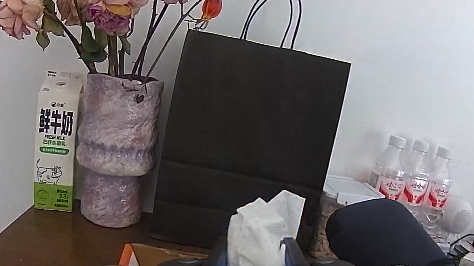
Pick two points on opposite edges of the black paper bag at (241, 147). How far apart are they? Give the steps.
True size ~ 25.3 cm
Edges: (165, 132), (328, 165)
Size in the image = sqrt((328 - 165)**2 + (165 - 132)**2) = 166 px
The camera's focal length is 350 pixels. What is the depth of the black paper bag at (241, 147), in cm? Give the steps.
Distance = focal length * true size / size in the image = 350 * 25.3 / 166 = 53.3 cm
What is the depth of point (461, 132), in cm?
68.4
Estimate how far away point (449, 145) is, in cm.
68.8
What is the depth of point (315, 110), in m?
0.52
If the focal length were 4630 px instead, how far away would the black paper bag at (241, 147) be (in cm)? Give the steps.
Distance = focal length * true size / size in the image = 4630 * 25.3 / 166 = 705.7 cm
